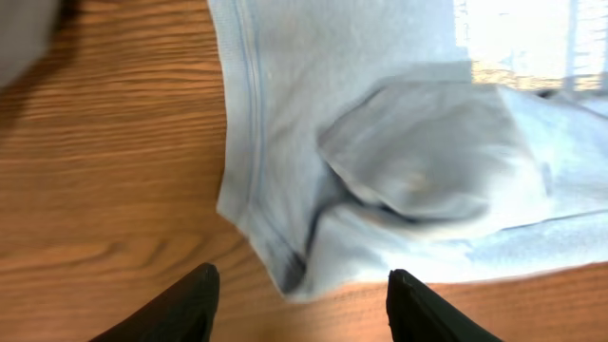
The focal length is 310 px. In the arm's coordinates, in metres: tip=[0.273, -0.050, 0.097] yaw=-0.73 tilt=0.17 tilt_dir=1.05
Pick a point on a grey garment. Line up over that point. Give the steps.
Grey garment: pixel (28, 15)
Where the gripper would land: (309, 176)
Gap right in the picture: about -0.131 m
Gap up in the picture: about 0.087 m
Picture right, in the arm's axes = (cos(yaw), sin(yaw)) = (cos(-0.73), sin(-0.73)) = (0.745, -0.667)
Picture up, in the arm's axes = (-sin(yaw), cos(yaw)) = (0.667, 0.745)
Move = gap right * picture right + gap up * picture up = -0.131 * (0.745, -0.667) + 0.087 * (0.667, 0.745) = (-0.040, 0.152) m
New position = tip + move = (0.273, -0.050) + (-0.040, 0.152) = (0.233, 0.102) m
Length of the move = sqrt((-0.040)^2 + 0.152^2) = 0.157 m
Lined up already (within 0.02 m)? 0.157 >= 0.02, so no
